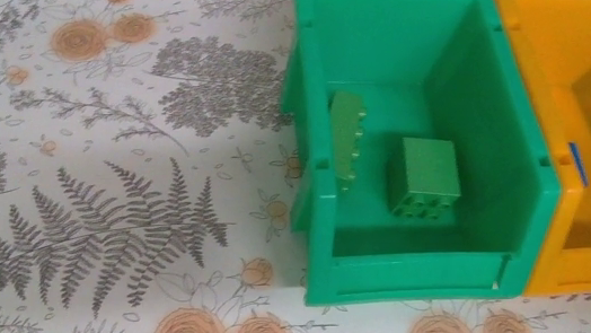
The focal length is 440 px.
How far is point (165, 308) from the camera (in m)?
0.256
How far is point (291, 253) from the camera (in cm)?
27.3
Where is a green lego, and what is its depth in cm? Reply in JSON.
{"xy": [346, 105], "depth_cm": 27.8}
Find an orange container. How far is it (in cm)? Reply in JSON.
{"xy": [552, 26], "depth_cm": 28.2}
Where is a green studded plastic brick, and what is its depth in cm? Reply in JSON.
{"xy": [424, 185], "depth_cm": 25.8}
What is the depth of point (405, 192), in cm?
26.3
